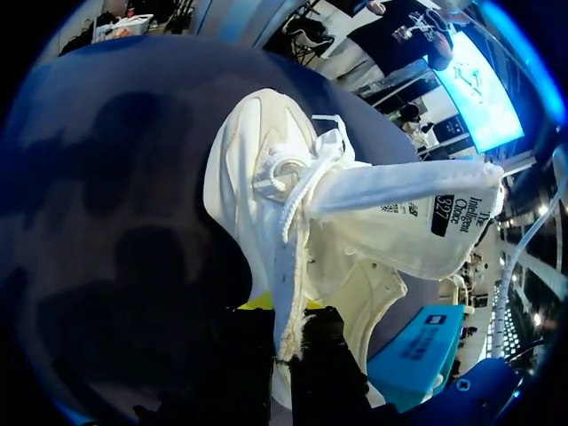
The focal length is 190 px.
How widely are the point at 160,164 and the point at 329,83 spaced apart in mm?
432

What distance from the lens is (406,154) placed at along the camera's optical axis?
550mm

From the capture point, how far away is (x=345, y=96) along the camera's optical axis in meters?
0.399

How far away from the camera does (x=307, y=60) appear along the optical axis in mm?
1588

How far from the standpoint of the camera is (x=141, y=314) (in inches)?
4.63

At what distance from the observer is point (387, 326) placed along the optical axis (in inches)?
11.23

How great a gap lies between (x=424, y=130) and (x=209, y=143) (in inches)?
169.20

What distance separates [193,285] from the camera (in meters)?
0.152

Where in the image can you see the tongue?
[408, 217]

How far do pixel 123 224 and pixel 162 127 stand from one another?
0.377ft

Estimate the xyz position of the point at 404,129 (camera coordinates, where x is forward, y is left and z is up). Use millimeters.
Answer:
(3036, -2581, 1873)

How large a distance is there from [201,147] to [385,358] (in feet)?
1.437

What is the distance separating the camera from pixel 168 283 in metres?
0.140

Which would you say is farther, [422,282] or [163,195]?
[422,282]

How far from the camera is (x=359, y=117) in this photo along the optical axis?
0.401m

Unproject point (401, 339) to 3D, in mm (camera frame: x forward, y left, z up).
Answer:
(275, -254, -260)

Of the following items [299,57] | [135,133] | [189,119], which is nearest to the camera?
[135,133]

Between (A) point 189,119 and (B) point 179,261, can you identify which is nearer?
(B) point 179,261
